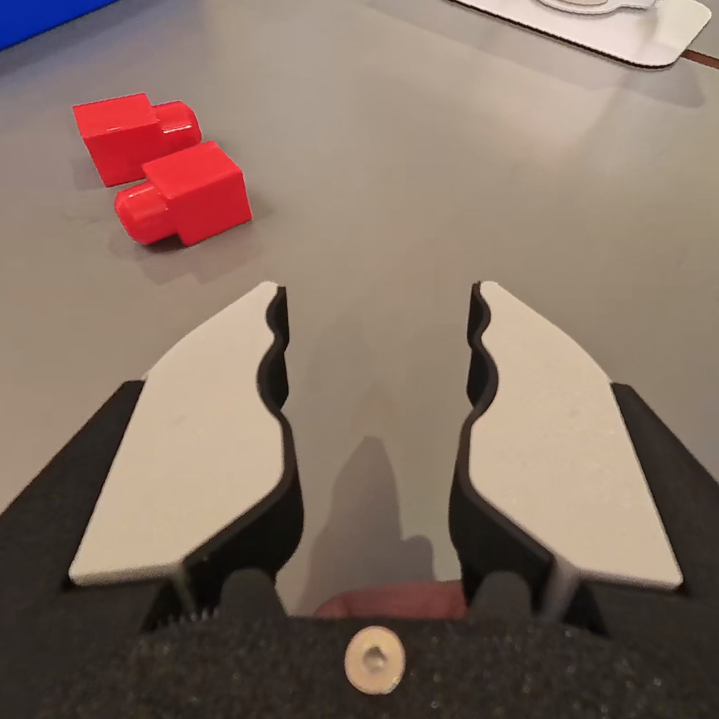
> how far away is the spot at pixel (262,14) from the camera in this shot
(Unit: centimeters)
39.3
> Between the spot at pixel (453,402) and the spot at pixel (718,533), which is nearer the lens?
spot at pixel (718,533)
> In the actual world, the spot at pixel (453,402) is how far from the spot at pixel (262,14) (centimeters)?
38.1
> Please report the distance between the lens and the spot at pixel (382,231). (Unit: centimeters)
25.8
